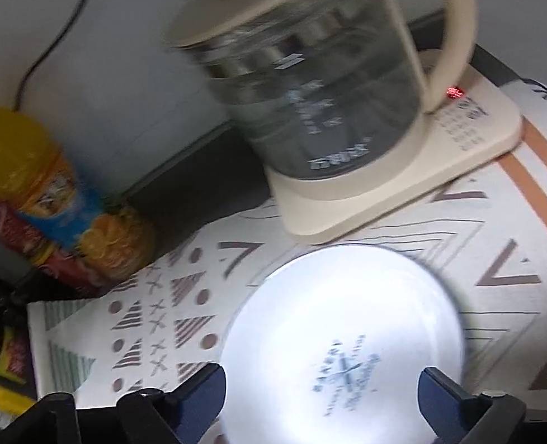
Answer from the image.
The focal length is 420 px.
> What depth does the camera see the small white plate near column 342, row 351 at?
It's roughly 27.1 centimetres from the lens.
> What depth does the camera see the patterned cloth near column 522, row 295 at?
It's roughly 23.0 centimetres from the lens.
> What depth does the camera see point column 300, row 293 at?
It's roughly 29.9 centimetres from the lens.
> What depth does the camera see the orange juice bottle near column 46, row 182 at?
It's roughly 34.6 centimetres from the lens.
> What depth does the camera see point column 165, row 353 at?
It's roughly 36.0 centimetres from the lens.
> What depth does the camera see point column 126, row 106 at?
It's roughly 40.7 centimetres from the lens.
